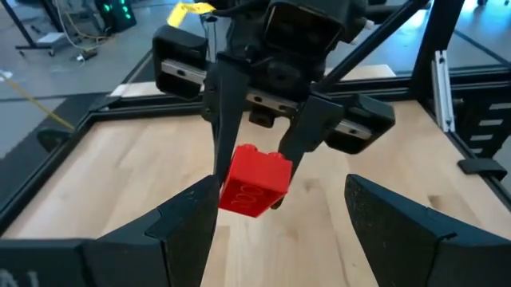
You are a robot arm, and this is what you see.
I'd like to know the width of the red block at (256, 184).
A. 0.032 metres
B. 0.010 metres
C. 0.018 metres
A
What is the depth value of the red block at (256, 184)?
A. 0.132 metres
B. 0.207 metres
A
